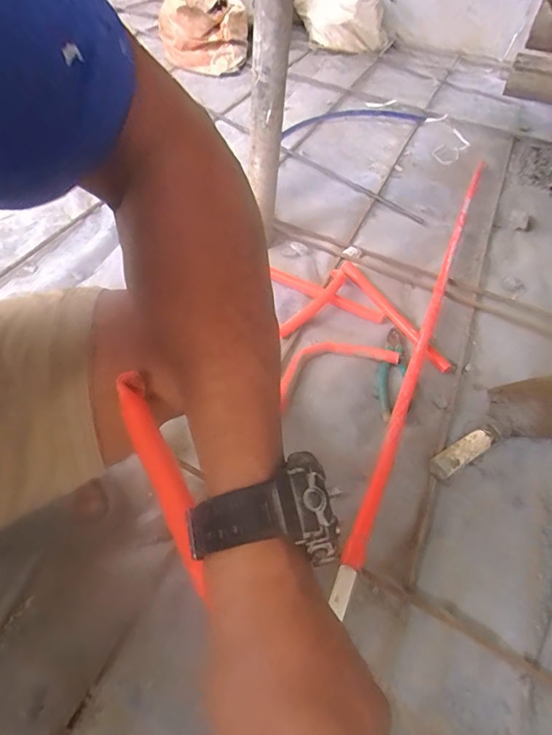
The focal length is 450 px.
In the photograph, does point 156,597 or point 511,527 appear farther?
point 511,527

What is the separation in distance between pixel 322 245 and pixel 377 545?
2.121 ft

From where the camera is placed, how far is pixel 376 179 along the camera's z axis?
3.994ft

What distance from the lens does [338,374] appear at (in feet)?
2.52

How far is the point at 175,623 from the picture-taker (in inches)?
21.00

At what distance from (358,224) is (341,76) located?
127.1 centimetres

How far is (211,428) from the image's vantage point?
0.21 meters

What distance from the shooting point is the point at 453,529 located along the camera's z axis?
627 mm

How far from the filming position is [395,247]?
3.384ft

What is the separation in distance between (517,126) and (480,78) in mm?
439

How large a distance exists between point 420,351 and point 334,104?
1.19 meters

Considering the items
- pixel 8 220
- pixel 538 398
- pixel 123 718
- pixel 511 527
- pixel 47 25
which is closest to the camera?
pixel 47 25

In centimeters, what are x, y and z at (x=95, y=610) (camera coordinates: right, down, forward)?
(-22.0, 29.8, 54.8)

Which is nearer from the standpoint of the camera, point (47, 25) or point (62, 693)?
point (47, 25)

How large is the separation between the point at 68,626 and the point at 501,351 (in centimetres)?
82.0

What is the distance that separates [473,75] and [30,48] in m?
2.10

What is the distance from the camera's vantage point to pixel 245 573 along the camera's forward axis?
18.7cm

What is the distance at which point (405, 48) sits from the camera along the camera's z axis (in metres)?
1.89

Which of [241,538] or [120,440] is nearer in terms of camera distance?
[241,538]

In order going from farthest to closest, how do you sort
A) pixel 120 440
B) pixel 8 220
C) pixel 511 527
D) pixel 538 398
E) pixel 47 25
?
1. pixel 8 220
2. pixel 538 398
3. pixel 511 527
4. pixel 120 440
5. pixel 47 25

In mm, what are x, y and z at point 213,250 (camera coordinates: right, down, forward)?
(-33, -62, 236)

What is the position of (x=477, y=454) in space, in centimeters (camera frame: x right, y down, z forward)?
(29.9, 12.9, 66.4)

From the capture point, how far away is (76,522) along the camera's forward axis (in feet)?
2.02
